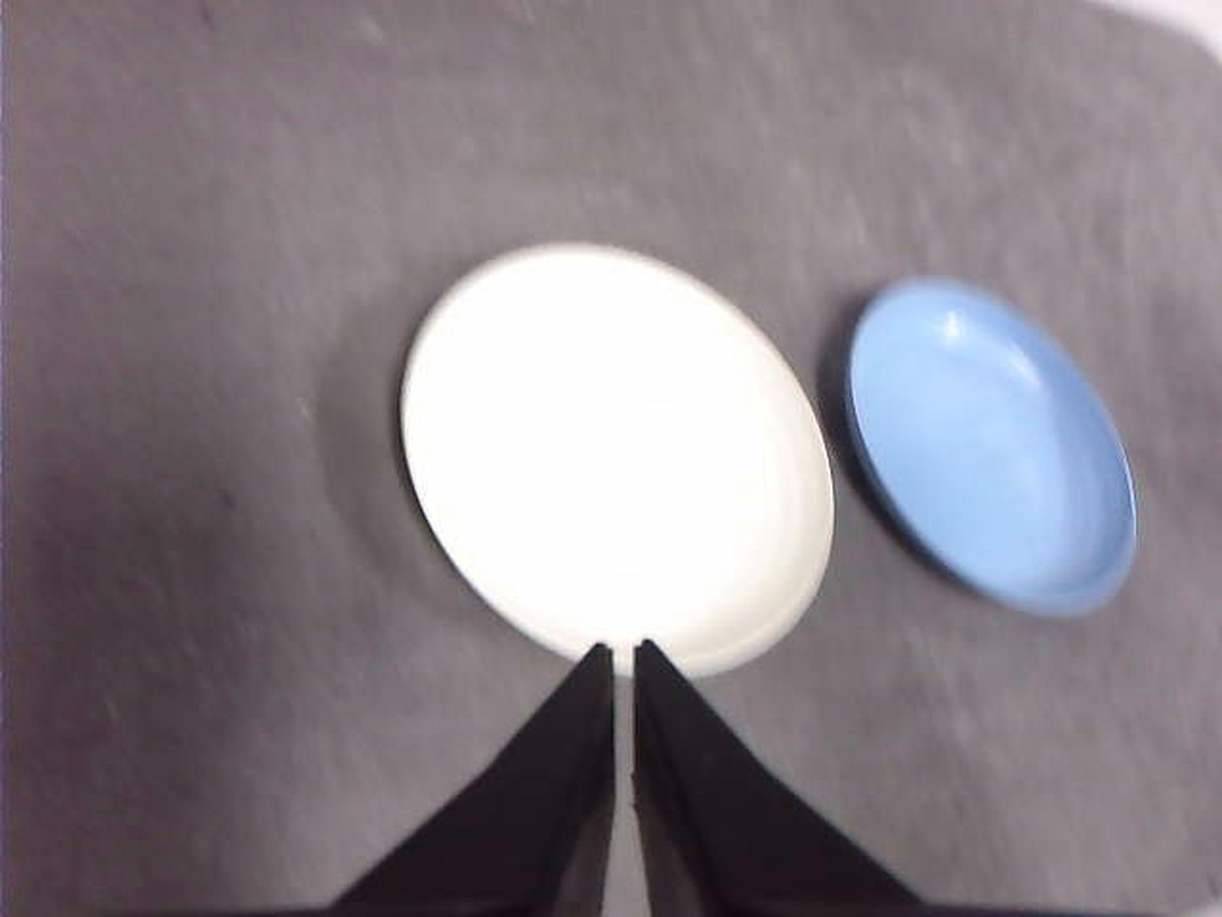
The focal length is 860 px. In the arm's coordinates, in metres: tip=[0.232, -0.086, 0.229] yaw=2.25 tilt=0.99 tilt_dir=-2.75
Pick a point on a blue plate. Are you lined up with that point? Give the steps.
Blue plate: pixel (986, 440)
Spot straight below the gripper: (381, 869)
Gap right in the picture ≈ 0.309 m
Gap up in the picture ≈ 0.239 m
Picture right, in the arm's axes = (cos(yaw), sin(yaw)) = (cos(2.25), sin(2.25)) = (-0.628, 0.778)
Picture up, in the arm's axes = (-sin(yaw), cos(yaw)) = (-0.778, -0.628)
Move = gap right * picture right + gap up * picture up = 0.309 * (-0.628, 0.778) + 0.239 * (-0.778, -0.628) = (-0.380, 0.090) m
New position = tip + move = (0.232, -0.086) + (-0.380, 0.090) = (-0.148, 0.004) m
Length of the move = sqrt((-0.380)^2 + 0.090^2) = 0.391 m
Lined up (within 0.02 m)? 0.391 >= 0.02, so no
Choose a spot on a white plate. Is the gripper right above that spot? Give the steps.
White plate: pixel (613, 444)
Spot straight below the gripper: (381, 869)
Gap right in the picture ≈ 0.076 m
Gap up in the picture ≈ 0.177 m
Picture right, in the arm's axes = (cos(yaw), sin(yaw)) = (cos(2.25), sin(2.25)) = (-0.628, 0.778)
Picture up, in the arm's axes = (-sin(yaw), cos(yaw)) = (-0.778, -0.628)
Move = gap right * picture right + gap up * picture up = 0.076 * (-0.628, 0.778) + 0.177 * (-0.778, -0.628) = (-0.185, -0.052) m
New position = tip + move = (0.232, -0.086) + (-0.185, -0.052) = (0.047, -0.138) m
Length of the move = sqrt((-0.185)^2 + (-0.052)^2) = 0.192 m
Lined up (within 0.02 m)? 0.192 >= 0.02, so no
